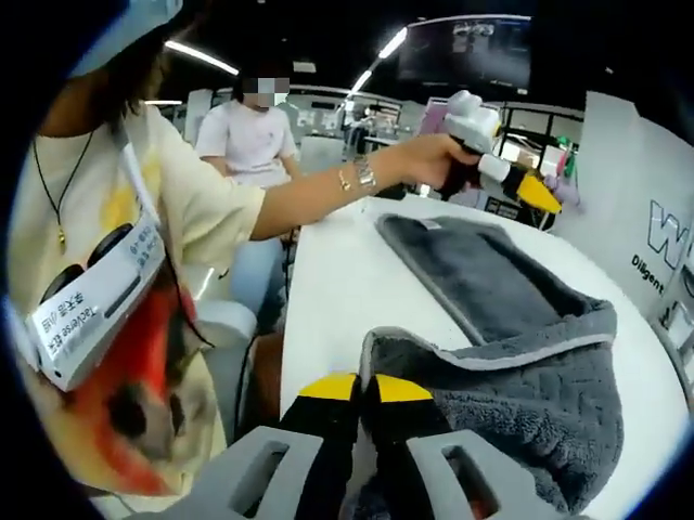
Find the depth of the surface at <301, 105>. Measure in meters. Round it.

4.77 meters, roughly.

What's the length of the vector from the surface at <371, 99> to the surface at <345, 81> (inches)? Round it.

About 33 inches.

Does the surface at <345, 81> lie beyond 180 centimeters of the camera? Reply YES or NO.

YES.

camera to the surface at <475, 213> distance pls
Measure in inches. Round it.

I'd say 23 inches.

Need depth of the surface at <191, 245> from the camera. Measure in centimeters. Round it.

Maybe 26 centimeters.

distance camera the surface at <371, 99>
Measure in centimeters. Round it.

The camera is 470 centimeters from the surface at <371, 99>.

